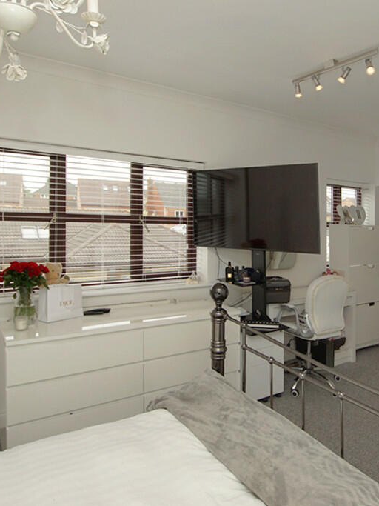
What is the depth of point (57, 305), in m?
2.386
